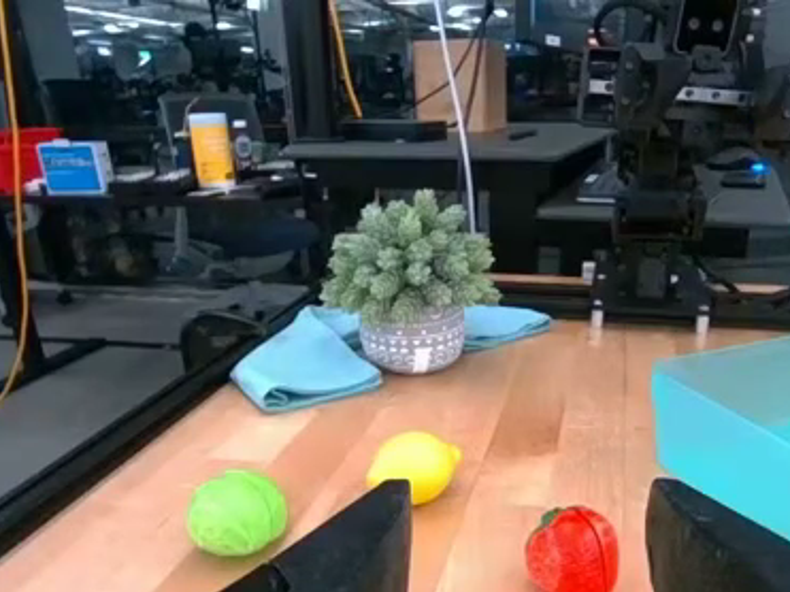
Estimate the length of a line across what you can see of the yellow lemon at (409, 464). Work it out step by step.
Physical span ≈ 4.5 cm
Endpoints: (378, 452), (449, 479)
Span in pixels = √((449 − 378)² + (479 − 452)²) = 76 px
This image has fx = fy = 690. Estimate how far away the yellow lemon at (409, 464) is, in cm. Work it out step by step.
Depth = focal length × physical span / span in pixels = 690 × 4.5 / 76 = 40.9 cm
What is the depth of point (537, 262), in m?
1.049
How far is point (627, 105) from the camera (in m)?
0.516
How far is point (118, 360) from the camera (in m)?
2.874
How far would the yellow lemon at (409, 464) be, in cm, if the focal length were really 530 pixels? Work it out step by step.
Depth = focal length × physical span / span in pixels = 530 × 4.5 / 76 = 31.4 cm
